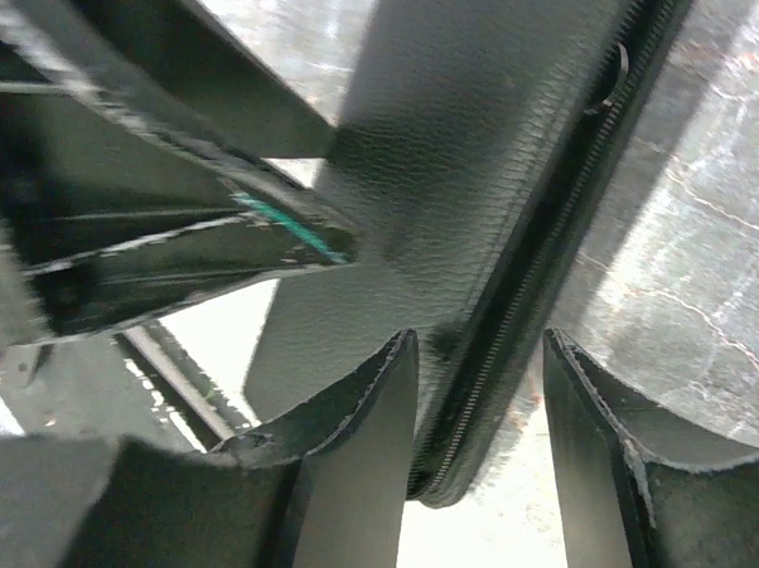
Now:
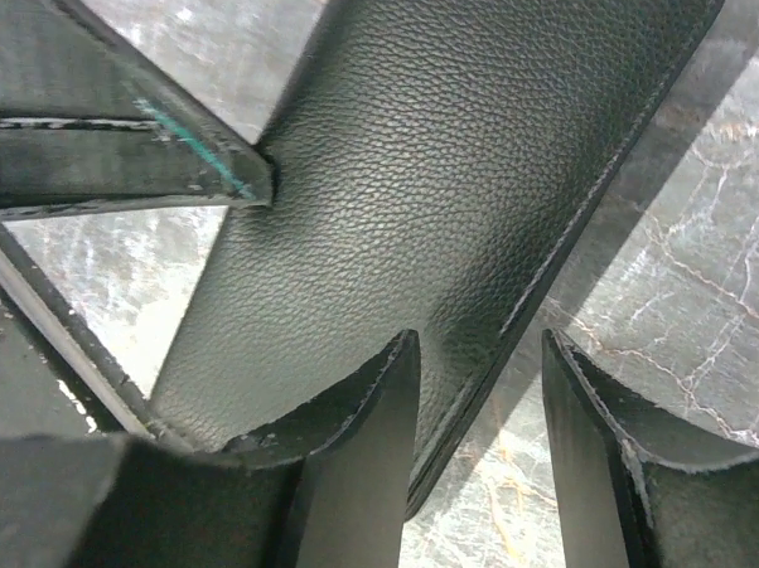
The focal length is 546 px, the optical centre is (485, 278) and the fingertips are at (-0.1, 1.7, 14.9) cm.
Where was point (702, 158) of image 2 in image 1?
[720, 91]
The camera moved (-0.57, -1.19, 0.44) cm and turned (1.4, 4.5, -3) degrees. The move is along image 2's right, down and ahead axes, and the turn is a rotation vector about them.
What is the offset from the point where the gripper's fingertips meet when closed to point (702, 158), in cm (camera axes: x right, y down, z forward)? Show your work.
In image 1: (720, 91)
Lens distortion: small
Corrected for the turn = (720, 91) rotated by (-1.4, -4.5, 3) degrees = (678, 122)
Parallax in y = 122 − 158 = -36 px
Pixels from centre = 122 − 278 = -156 px
Depth = (focal length × move down − pixels from centre × move ahead) / parallax = (546 × (-1.19) − (-156) × 0.44) / (-36) = (-649.74 − (-68.64)) / (-36) = -581.1 / (-36) = 16.1 cm
Right of the camera = (x − centre x) × depth / focal length = (702 − 485) × 16.1 / 546 = 6.4 cm
Down from the camera = (y − centre y) × depth / focal length = (158 − 278) × 16.1 / 546 = -3.5 cm
Offset = (right, down, depth) − fingertips = (6.4, -3.5, 16.1) − (-0.1, 1.7, 14.9) = (6.5, -5.2, 1.2) cm
If I closed now, would that point be between the fingertips? no
